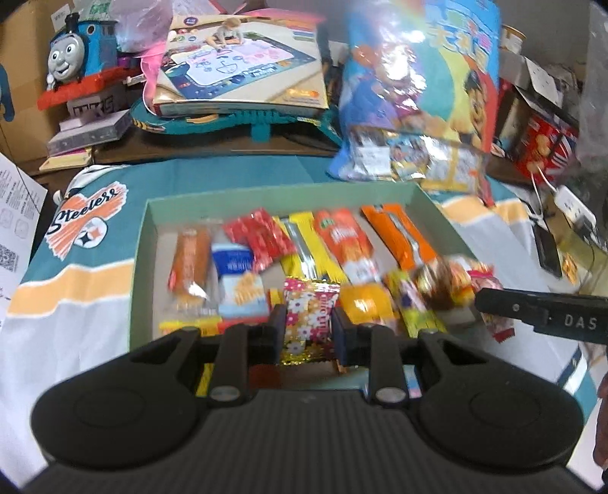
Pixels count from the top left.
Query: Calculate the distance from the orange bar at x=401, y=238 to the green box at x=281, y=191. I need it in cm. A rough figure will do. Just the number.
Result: 17
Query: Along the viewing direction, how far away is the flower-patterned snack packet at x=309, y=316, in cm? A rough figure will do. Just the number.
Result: 15
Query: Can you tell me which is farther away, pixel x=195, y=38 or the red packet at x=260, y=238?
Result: pixel x=195, y=38
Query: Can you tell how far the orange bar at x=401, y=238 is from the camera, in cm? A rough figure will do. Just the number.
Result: 36
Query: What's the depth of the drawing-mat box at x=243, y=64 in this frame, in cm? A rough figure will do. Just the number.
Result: 43
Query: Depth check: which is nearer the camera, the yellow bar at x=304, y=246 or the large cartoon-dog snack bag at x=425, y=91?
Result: yellow bar
